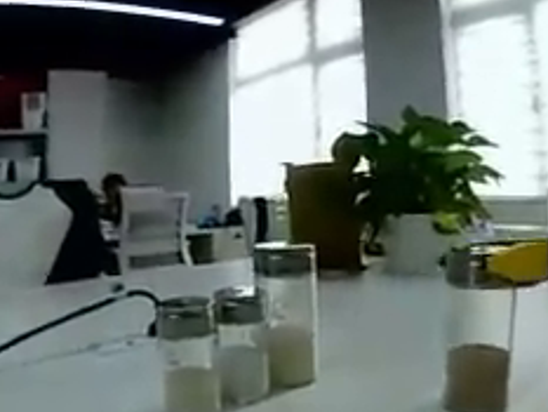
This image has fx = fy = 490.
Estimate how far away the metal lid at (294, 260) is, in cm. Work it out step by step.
Real span ≈ 5.3 cm
Opposite edges: (255, 260), (316, 260)
Apparent span = 316 - 255 = 61 px
Distance = focal length * real span / apparent span = 490 * 5.3 / 61 = 42.6 cm
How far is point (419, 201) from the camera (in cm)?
104.5
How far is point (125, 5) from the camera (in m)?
3.526
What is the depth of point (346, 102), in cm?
345.1
